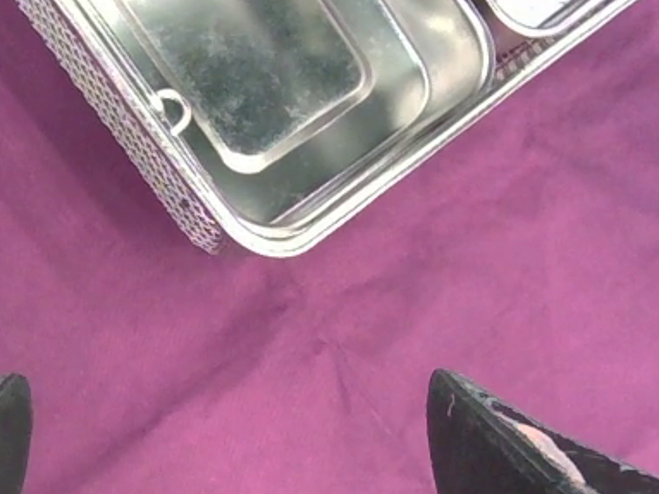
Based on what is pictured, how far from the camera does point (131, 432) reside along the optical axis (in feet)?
1.020

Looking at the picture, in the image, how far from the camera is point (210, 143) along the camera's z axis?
0.341 meters

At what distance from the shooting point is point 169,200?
31.3cm

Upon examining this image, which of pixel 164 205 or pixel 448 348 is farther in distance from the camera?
pixel 448 348

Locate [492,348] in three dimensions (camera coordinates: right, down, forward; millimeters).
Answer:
(83, 53, 393)

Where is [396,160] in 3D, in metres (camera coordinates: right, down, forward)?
(0.026, -0.035, 0.313)

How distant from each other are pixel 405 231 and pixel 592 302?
0.389 ft

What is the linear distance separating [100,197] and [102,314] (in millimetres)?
52

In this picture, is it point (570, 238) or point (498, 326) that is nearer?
point (498, 326)

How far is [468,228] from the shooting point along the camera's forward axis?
0.399 m

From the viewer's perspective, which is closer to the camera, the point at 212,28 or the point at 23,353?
the point at 23,353

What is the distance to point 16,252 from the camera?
30.4 cm

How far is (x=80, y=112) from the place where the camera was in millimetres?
326

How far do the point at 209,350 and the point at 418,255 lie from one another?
120 mm

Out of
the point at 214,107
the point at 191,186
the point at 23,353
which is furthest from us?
the point at 214,107

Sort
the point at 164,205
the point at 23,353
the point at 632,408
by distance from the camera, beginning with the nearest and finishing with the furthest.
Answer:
the point at 23,353, the point at 164,205, the point at 632,408

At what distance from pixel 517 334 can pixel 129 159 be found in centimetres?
21.7

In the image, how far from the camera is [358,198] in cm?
30.0

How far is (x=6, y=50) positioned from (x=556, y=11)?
294 mm

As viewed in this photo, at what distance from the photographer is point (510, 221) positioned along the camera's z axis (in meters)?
0.411

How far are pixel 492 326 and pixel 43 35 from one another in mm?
258

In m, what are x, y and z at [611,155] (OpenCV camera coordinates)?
(0.157, -0.050, 0.446)

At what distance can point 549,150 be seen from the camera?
0.429 metres
